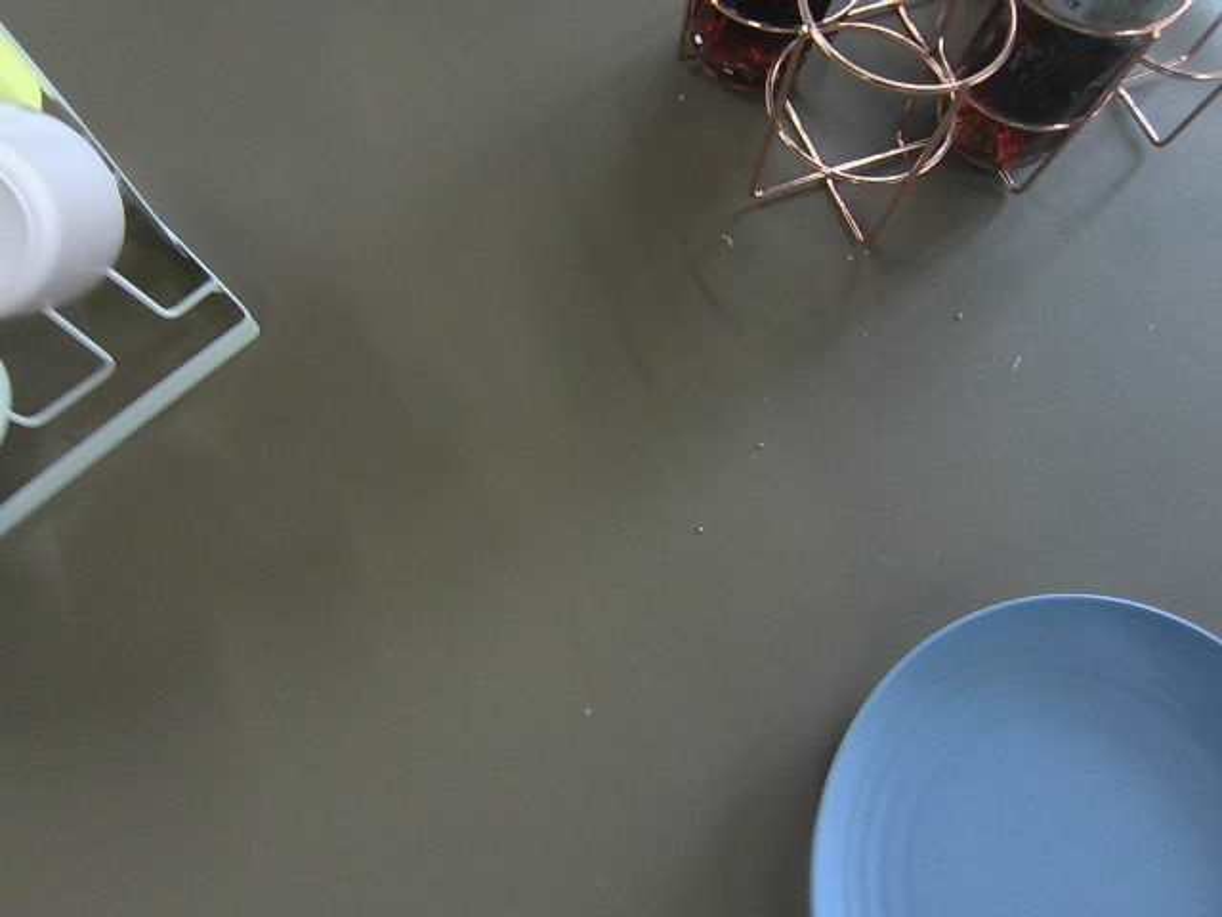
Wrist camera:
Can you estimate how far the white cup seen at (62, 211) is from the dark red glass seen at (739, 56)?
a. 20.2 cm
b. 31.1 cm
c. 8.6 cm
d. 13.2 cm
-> b
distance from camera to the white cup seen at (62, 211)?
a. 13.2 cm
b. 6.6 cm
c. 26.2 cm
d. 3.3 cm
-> c
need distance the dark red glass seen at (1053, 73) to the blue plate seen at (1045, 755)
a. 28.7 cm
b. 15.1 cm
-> a
